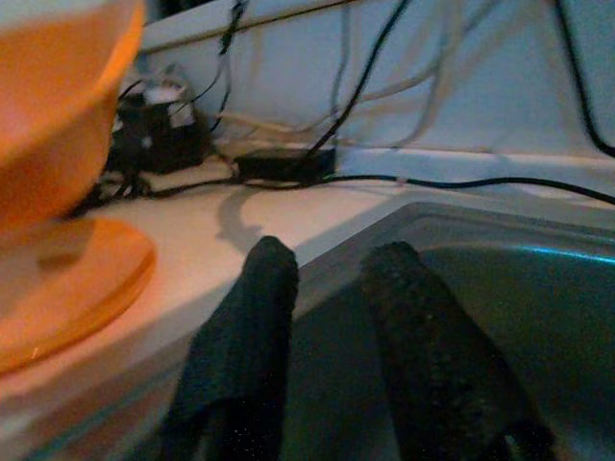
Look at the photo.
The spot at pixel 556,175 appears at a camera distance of 34.0 cm.
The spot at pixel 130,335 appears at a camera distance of 22.9 cm.
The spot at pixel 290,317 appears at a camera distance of 7.9 cm.
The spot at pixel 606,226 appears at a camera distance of 29.1 cm.
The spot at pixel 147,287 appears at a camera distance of 28.1 cm.
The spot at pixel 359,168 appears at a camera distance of 47.5 cm.
